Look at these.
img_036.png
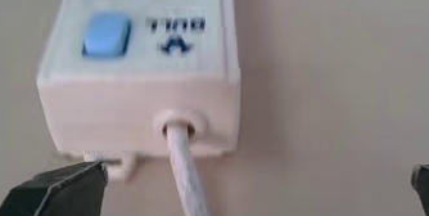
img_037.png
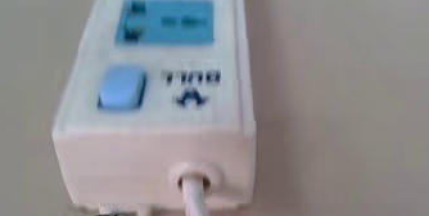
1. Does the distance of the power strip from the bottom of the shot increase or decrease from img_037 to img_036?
increase
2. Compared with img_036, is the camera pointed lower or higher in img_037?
higher
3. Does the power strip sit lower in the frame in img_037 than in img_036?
yes
